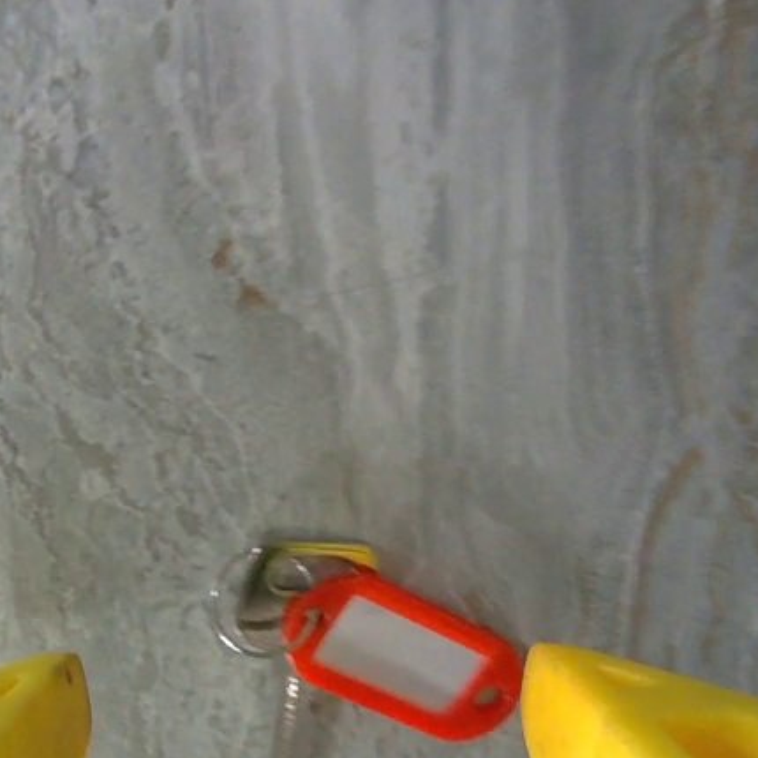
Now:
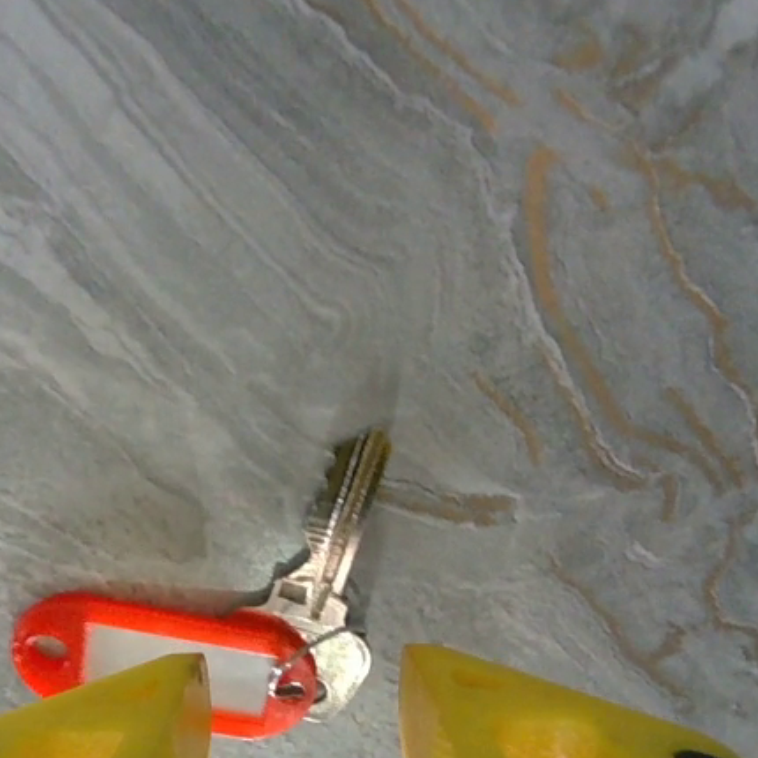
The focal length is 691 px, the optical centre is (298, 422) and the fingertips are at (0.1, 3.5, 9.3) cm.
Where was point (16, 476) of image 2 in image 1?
[259, 420]
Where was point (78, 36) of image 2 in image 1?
[535, 208]
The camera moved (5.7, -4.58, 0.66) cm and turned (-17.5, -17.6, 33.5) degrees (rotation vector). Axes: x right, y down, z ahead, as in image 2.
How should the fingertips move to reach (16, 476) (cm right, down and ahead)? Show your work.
Same point in image 1: (259, 420)
Lens distortion: small
Corrected for the turn = (259, 420) rotated by (17.5, 17.6, -33.5) degrees = (409, 170)
Disparity in x = 409 - 16 = 393 px
Pixels from centre = 409 - 298 = 111 px
Depth = (focal length × move right - pixels from centre × move ahead) / disparity = (691 × 5.7 - 111 × 0.66) / 393 = (3938.7 - 73.26) / 393 = 3865.44 / 393 = 9.8 cm
Right of the camera = (x - centre x) × depth / focal length = (16 - 298) × 9.8 / 691 = -4.0 cm
Down from the camera = (y - centre y) × depth / focal length = (476 - 422) × 9.8 / 691 = 0.8 cm
Offset = (right, down, depth) - fingertips = (-4.0, 0.8, 9.8) - (0.1, 3.5, 9.3) = (-4.1, -2.7, 0.5) cm
Is that point where the fingertips would close? no
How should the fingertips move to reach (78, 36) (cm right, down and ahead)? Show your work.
Same point in image 1: (535, 208)
Lens distortion: small
Corrected for the turn = (535, 208) rotated by (17.5, 17.6, -33.5) degrees = (572, -320)
Disparity in x = 572 - 78 = 494 px
Pixels from centre = 572 - 298 = 274 px
Depth = (focal length × move right - pixels from centre × move ahead) / disparity = (691 × 5.7 - 274 × 0.66) / 494 = (3938.7 - 180.84) / 494 = 3757.86 / 494 = 7.6 cm
Right of the camera = (x - centre x) × depth / focal length = (78 - 298) × 7.6 / 691 = -2.4 cm
Down from the camera = (y - centre y) × depth / focal length = (36 - 422) × 7.6 / 691 = -4.2 cm
Offset = (right, down, depth) - fingertips = (-2.4, -4.2, 7.6) - (0.1, 3.5, 9.3) = (-2.5, -7.7, -1.7) cm
Is that point where the fingertips would close? no
